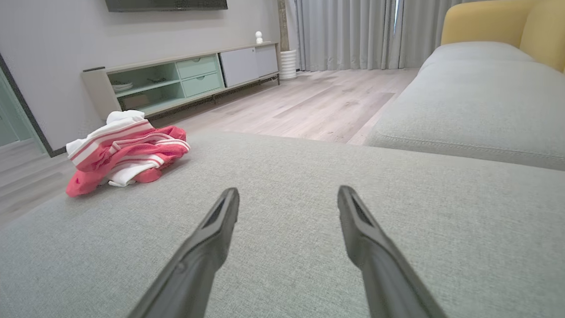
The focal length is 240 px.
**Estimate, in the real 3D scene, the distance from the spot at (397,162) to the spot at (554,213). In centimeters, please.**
17.3 centimeters

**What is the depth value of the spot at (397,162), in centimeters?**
35.5 centimeters

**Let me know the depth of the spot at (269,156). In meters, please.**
0.422 meters

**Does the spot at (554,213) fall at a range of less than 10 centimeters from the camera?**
nope

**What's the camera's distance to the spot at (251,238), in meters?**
0.246 meters

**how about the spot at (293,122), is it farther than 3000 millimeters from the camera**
nope

